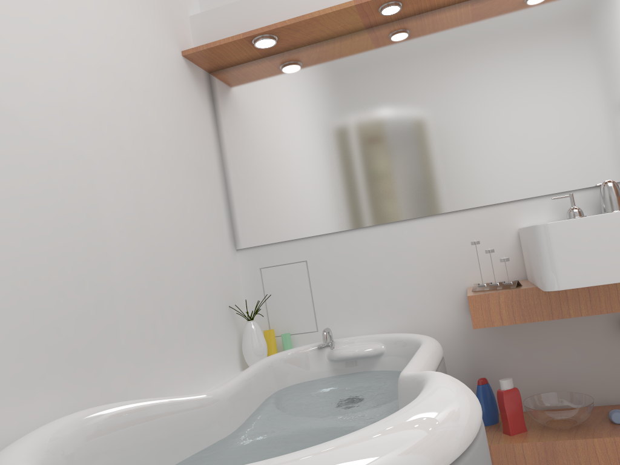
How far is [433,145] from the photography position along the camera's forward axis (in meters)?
2.35

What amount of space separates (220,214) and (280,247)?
33cm

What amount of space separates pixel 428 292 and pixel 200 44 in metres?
1.56

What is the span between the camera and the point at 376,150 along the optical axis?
2.42 metres

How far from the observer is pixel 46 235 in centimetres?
144

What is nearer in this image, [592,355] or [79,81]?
[79,81]

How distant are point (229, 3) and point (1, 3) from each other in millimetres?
1232

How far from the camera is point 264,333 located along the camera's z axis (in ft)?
8.28

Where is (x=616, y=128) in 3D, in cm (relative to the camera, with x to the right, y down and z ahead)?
(123, -42, 215)

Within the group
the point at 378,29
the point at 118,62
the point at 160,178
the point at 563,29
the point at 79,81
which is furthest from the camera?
the point at 378,29

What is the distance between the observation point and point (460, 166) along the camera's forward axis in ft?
7.59

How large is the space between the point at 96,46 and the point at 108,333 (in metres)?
0.95

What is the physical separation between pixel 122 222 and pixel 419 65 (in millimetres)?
1439

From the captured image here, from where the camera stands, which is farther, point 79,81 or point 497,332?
point 497,332

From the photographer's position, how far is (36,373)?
1.33 metres

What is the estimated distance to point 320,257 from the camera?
8.18 feet

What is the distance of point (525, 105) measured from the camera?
2.24 m

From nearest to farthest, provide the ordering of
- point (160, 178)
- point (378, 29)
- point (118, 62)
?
point (118, 62)
point (160, 178)
point (378, 29)

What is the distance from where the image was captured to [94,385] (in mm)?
1517

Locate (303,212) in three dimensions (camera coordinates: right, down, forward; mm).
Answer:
(-30, -95, 2510)

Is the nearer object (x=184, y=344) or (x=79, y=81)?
(x=79, y=81)

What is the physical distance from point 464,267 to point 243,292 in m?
1.04

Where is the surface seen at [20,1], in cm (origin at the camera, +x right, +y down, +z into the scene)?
(-81, -64, 150)
